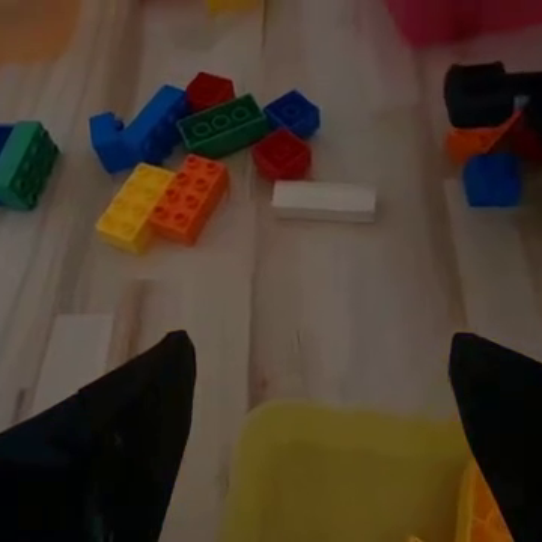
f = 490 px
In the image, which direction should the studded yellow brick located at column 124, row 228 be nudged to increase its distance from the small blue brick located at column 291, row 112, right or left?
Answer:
left
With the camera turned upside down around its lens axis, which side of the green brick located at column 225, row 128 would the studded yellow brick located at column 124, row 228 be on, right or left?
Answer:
right
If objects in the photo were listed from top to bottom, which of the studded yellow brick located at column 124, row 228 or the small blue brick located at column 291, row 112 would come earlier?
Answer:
the small blue brick
